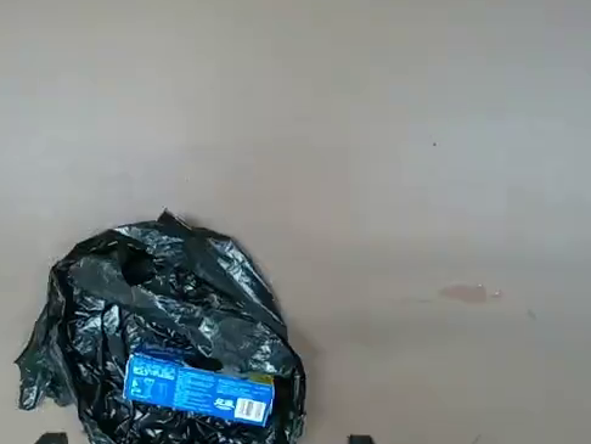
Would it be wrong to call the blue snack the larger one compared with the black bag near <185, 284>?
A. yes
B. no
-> A
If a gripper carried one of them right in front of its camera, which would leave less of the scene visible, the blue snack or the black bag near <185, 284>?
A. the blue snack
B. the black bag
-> B
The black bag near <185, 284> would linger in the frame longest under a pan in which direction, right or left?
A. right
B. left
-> B
